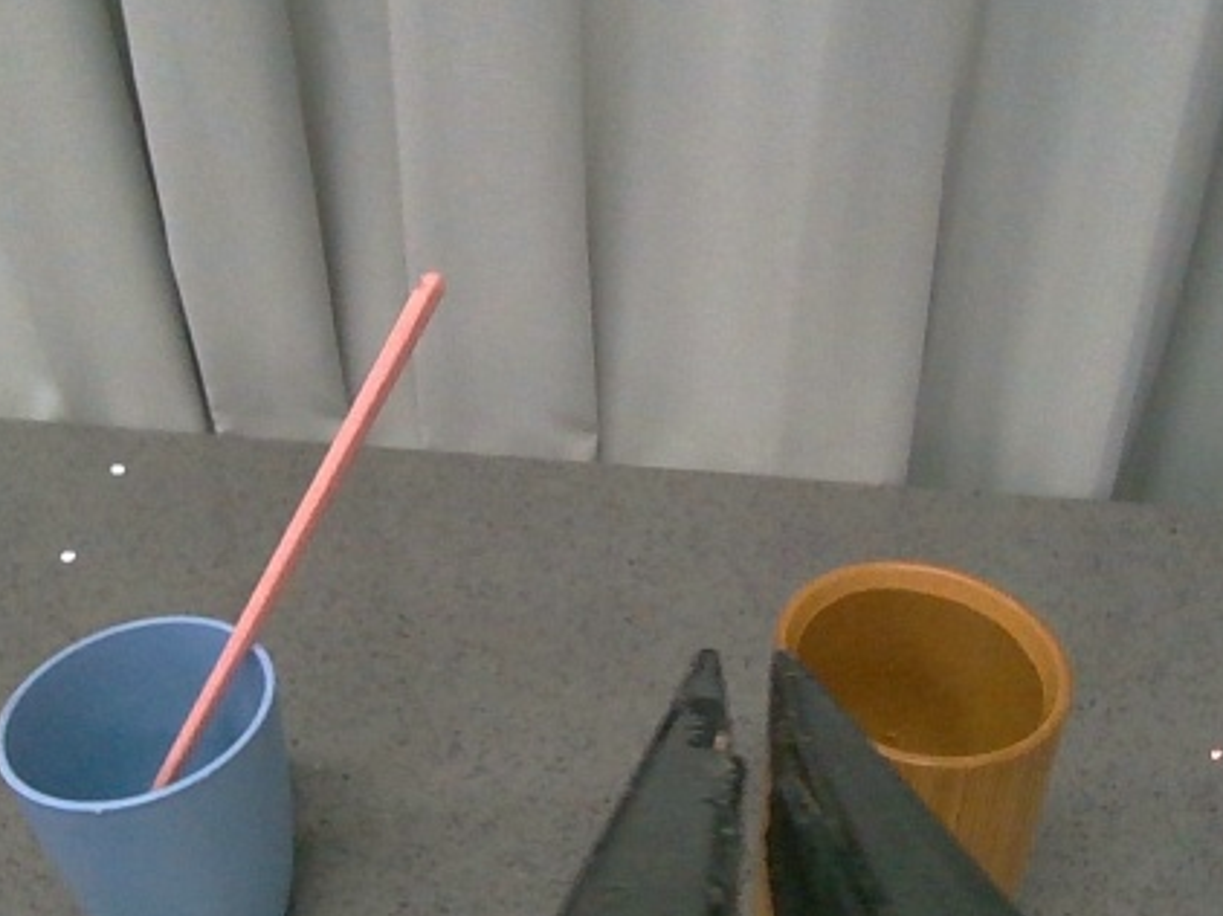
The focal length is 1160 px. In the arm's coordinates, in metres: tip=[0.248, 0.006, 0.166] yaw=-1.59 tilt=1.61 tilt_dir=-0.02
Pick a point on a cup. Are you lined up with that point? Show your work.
Cup: at (152, 844)
Going straight down, the gripper lands at: (712, 678)
Error right in the image ≈ -0.147 m
Error up in the image ≈ 0.152 m (measured parallel to the ground, though from here the point appears below the landing spot)
Image right, in the arm's axes = (cos(yaw), sin(yaw)) = (cos(-1.59), sin(-1.59)) = (-0.019, -1.000)
Image up, in the arm's axes = (-sin(yaw), cos(yaw)) = (1.000, -0.019)
Move = error right × image right + error up × image up = -0.147 × (-0.019, -1.000) + 0.152 × (1.000, -0.019) = (0.155, 0.144) m
Goal = tip + move = (0.248, 0.006) + (0.155, 0.144) = (0.403, 0.150) m
Length of the move = √(0.155² + 0.144²) = 0.212 m
Lined up (within 0.02 m)? 0.212 ≥ 0.02, so no
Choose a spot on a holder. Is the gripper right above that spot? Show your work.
Holder: at (925, 711)
Going straight down, the gripper lands at: (712, 678)
Error right in the image ≈ 0.084 m
Error up in the image ≈ 0.209 m (measured parallel to the ground, though from here the point appears below the landing spot)
Image right, in the arm's axes = (cos(yaw), sin(yaw)) = (cos(-1.59), sin(-1.59)) = (-0.019, -1.000)
Image up, in the arm's axes = (-sin(yaw), cos(yaw)) = (1.000, -0.019)
Move = error right × image right + error up × image up = 0.084 × (-0.019, -1.000) + 0.209 × (1.000, -0.019) = (0.207, -0.088) m
Goal = tip + move = (0.248, 0.006) + (0.207, -0.088) = (0.455, -0.082) m
Length of the move = √(0.207² + (-0.088)²) = 0.225 m
Lined up (within 0.02 m)? 0.225 ≥ 0.02, so no
